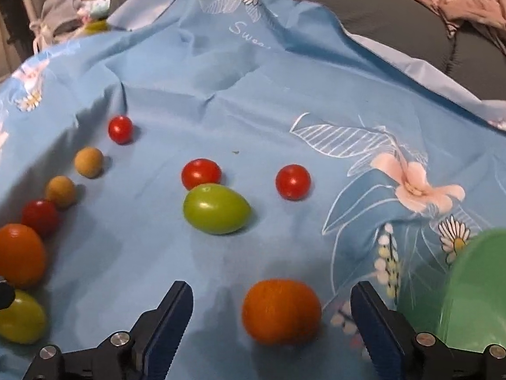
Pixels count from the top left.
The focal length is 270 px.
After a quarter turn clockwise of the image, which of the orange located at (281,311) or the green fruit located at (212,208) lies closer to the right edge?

the green fruit

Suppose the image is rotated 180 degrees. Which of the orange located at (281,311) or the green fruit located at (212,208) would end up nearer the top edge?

the orange

